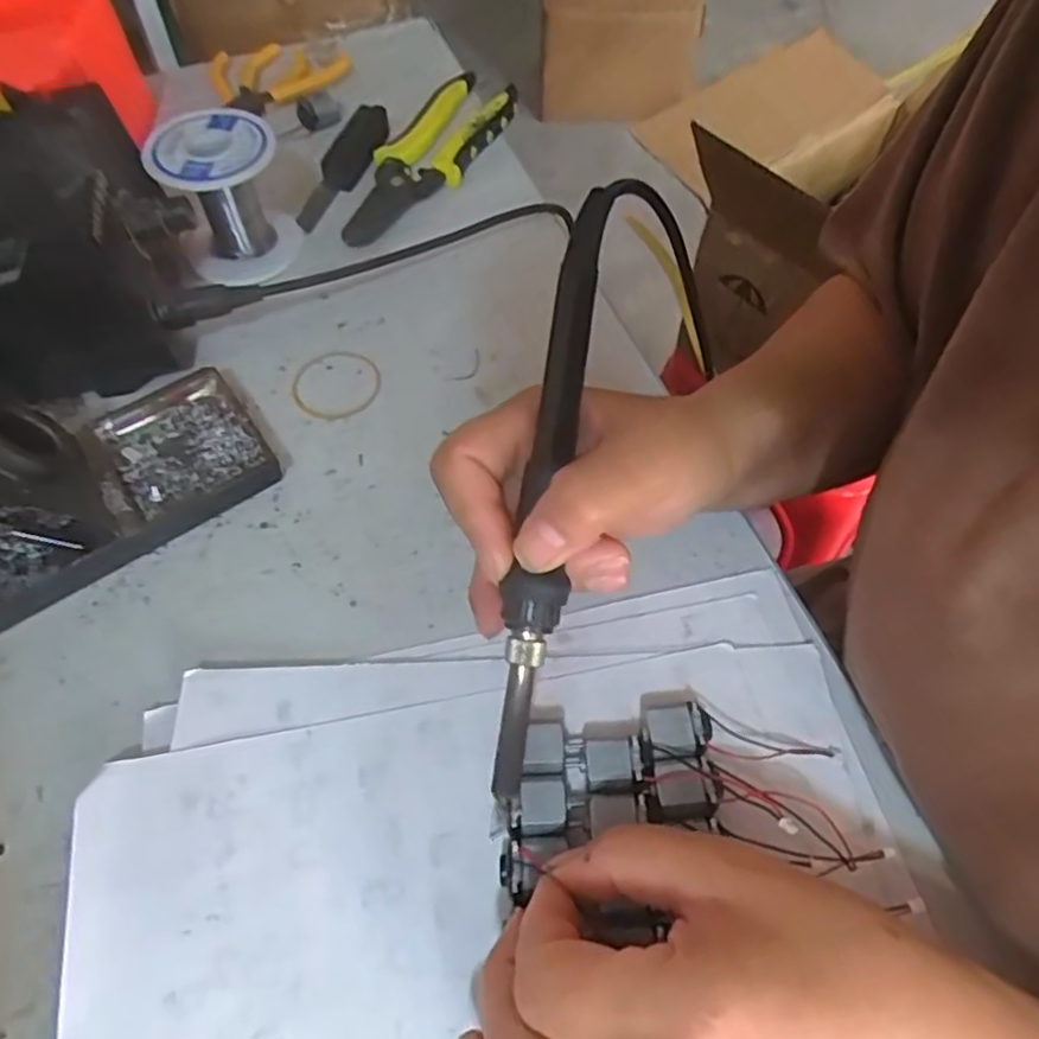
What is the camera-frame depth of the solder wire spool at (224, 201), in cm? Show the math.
Opposite edges: (188, 112), (273, 279)
True size across the view: about 10.1 cm
Size in the image = sqrt((273 - 188)^2 + (279 - 112)^2) = 187 px
Focal length: about 750 px
Depth = focal length * true size / size in the image = 750 * 10.1 / 187 = 40.5 cm
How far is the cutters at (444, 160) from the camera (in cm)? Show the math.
Opposite edges: (347, 245), (510, 85)
True size across the view: about 13.9 cm
Size in the image = sqrt((510 - 347)^2 + (245 - 85)^2) = 228 px
Depth = focal length * true size / size in the image = 750 * 13.9 / 228 = 45.7 cm
